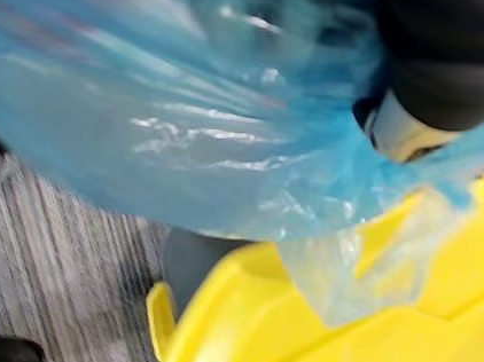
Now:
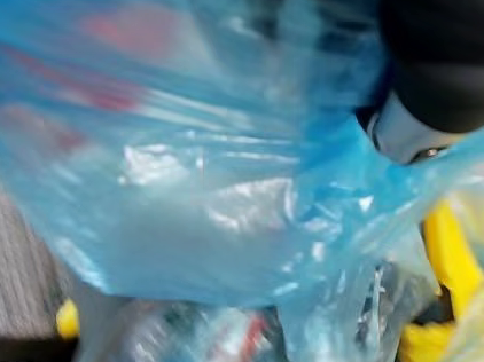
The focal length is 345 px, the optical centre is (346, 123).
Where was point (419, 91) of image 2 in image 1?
on the gripper
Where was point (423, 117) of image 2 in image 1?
on the gripper
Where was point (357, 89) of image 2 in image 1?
moved
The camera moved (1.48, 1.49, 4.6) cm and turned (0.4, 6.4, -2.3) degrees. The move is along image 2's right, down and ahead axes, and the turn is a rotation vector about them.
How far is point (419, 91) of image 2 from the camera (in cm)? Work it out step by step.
Same point in image 1: it moves with the camera, so can't triangulate
Depth by eye: about 7.8 cm
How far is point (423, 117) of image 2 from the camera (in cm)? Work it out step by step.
Same point in image 1: it moves with the camera, so can't triangulate
Depth by eye: about 8.7 cm
